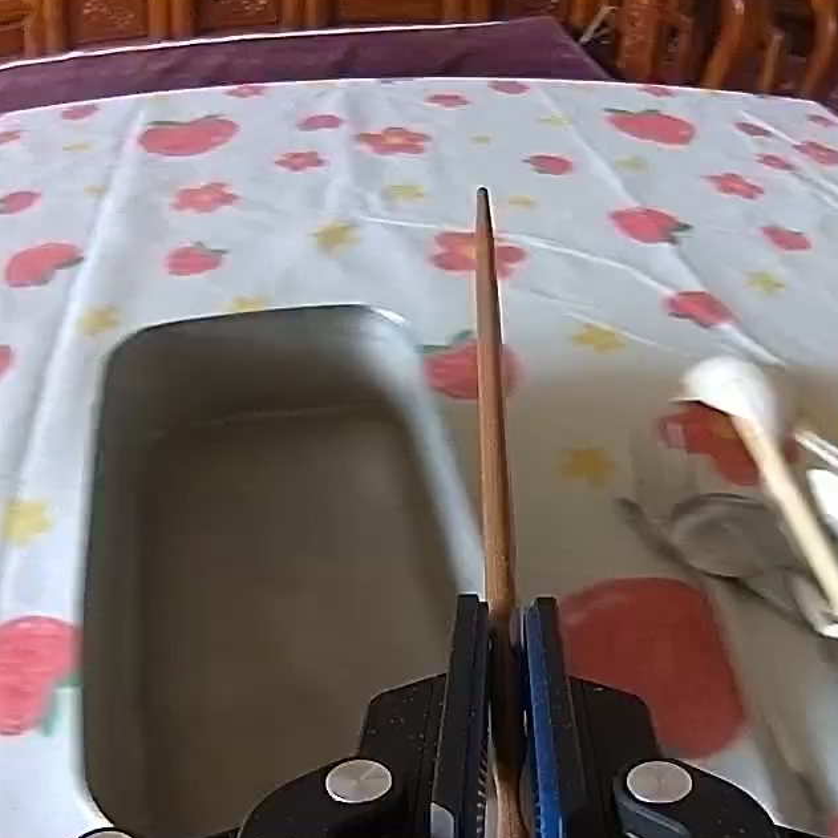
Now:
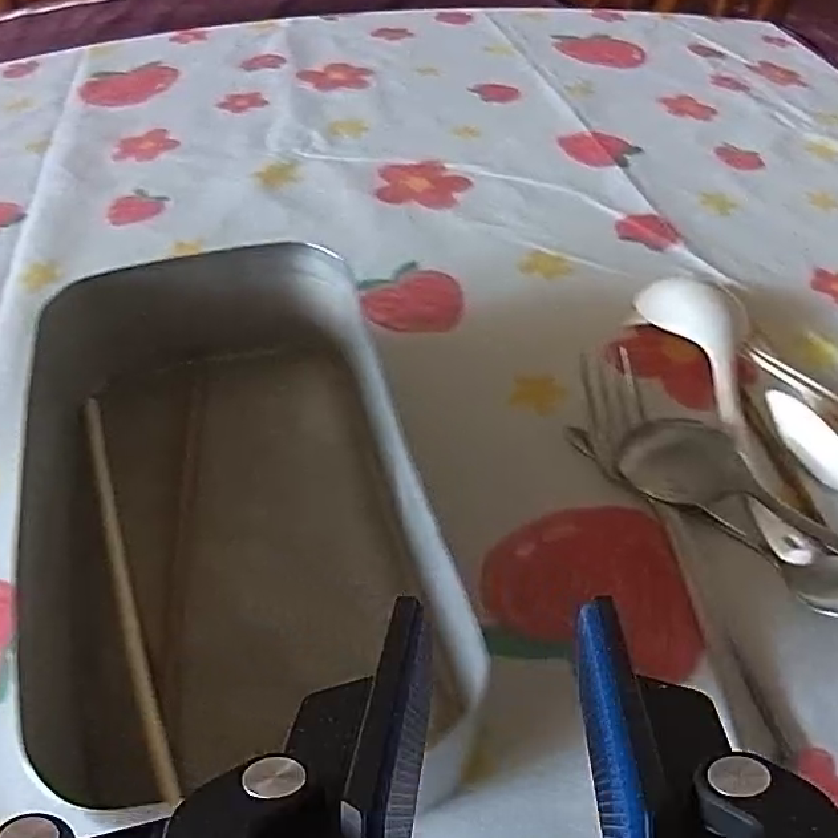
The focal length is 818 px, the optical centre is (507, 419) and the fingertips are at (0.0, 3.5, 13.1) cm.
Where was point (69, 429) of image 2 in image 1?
[125, 473]
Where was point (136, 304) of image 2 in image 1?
[199, 356]
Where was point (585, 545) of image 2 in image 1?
[632, 614]
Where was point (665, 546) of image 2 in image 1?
[710, 619]
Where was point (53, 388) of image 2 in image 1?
[114, 432]
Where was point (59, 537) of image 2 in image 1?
[111, 579]
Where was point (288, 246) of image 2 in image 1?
[352, 309]
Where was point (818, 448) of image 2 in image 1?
out of view
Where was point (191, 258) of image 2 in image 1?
[256, 314]
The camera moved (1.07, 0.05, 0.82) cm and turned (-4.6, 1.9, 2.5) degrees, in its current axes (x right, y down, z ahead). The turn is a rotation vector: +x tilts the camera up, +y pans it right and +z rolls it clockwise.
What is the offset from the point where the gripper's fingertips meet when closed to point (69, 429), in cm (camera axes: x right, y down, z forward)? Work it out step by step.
In image 1: (125, 473)
Lens distortion: too large to triangulate
Depth by eye ~ 28.2 cm
Right of the camera ~ -16.8 cm
Down from the camera ~ 0.4 cm
Offset = (right, down, depth) - fingertips = (-16.8, 0.4, 28.2) - (0.0, 3.5, 13.1) = (-16.8, -3.1, 15.1) cm
Between the fingers? no
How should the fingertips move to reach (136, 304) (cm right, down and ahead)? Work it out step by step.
In image 1: (199, 356)
Lens distortion: too large to triangulate
Depth by eye ~ 29.9 cm
Right of the camera ~ -14.7 cm
Down from the camera ~ -4.5 cm
Offset = (right, down, depth) - fingertips = (-14.7, -4.5, 29.9) - (0.0, 3.5, 13.1) = (-14.7, -8.0, 16.8) cm
Between the fingers? no
